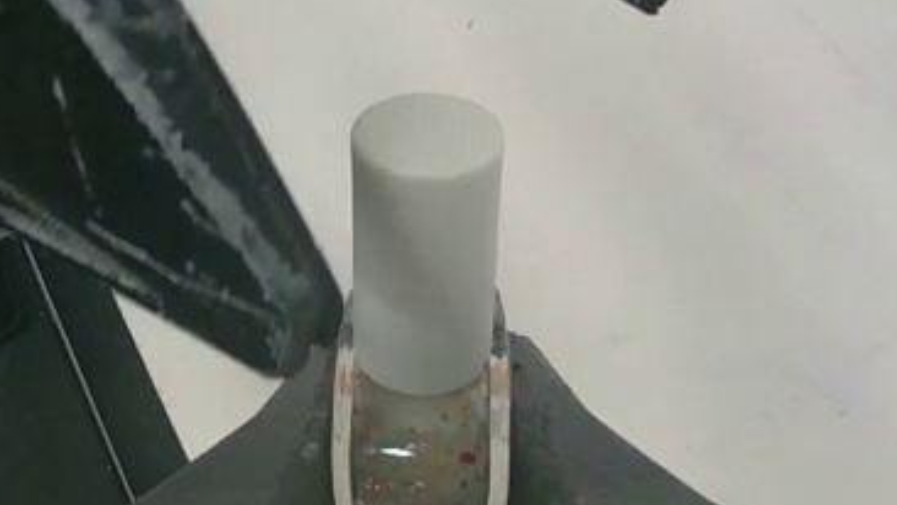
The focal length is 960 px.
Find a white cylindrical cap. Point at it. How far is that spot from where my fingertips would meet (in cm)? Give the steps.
Where the fingertips would meet: pixel (425, 355), depth ≈ 14.9 cm
White cylindrical cap: pixel (422, 150), depth ≈ 9.4 cm
Forward = object depth − fingertip depth = 9.4 − 14.9 = -5.5 cm
Right of the fingertips ≈ 0.0 cm
Down from the fingertips ≈ -2.7 cm
Straight-line distance = √(forward² + right² + down²) = √((-5.5)² + 0.0² + (-2.7)²) = 6.1 cm
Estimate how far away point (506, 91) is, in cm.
58.5
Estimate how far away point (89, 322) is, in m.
0.544
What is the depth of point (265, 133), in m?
0.589
